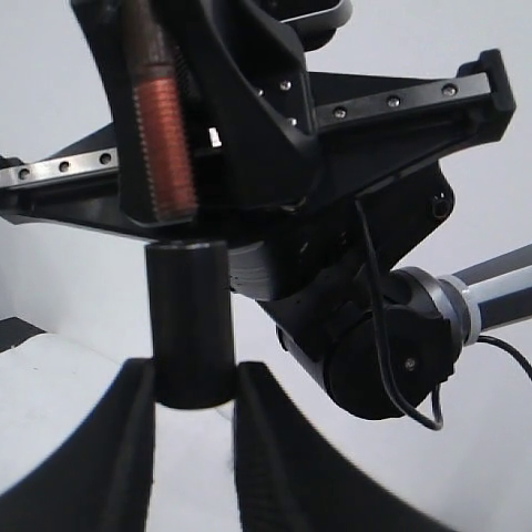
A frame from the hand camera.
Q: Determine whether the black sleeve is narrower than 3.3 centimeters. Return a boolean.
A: true
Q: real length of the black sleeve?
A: 3.3 centimeters
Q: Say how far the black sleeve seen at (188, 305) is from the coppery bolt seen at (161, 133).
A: 3.6 centimeters
